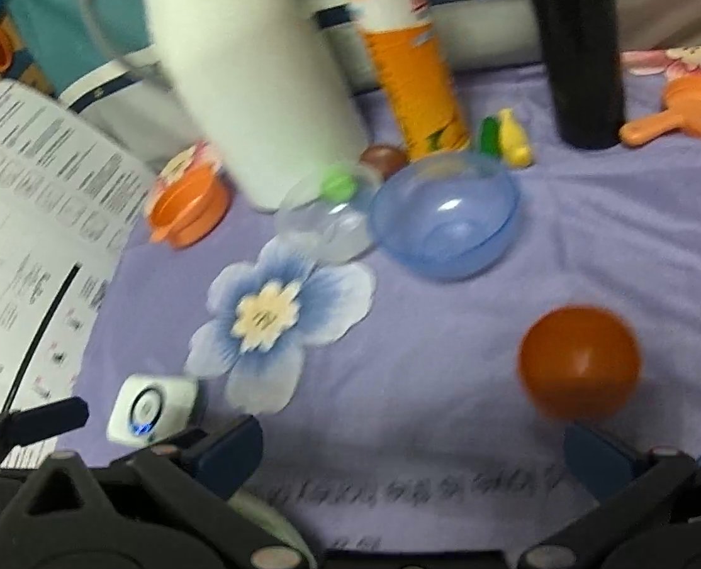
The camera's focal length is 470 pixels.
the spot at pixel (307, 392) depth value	31.7 cm
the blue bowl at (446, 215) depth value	36.3 cm
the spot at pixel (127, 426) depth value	35.0 cm
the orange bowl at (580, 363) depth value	23.4 cm
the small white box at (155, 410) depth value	34.6 cm
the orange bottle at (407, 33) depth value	29.3 cm
